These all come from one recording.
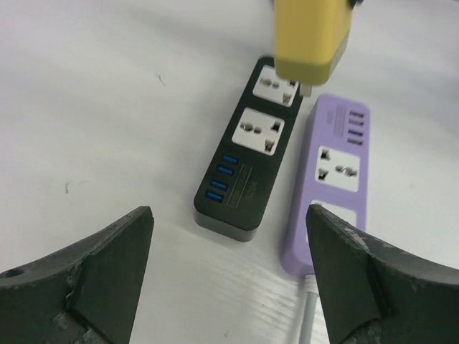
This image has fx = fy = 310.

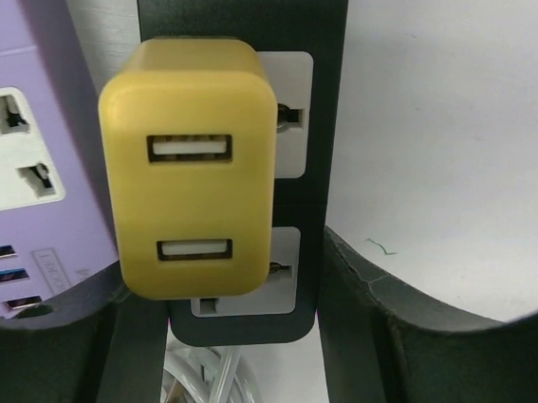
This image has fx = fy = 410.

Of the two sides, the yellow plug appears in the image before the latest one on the right.
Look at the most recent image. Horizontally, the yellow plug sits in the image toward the left.
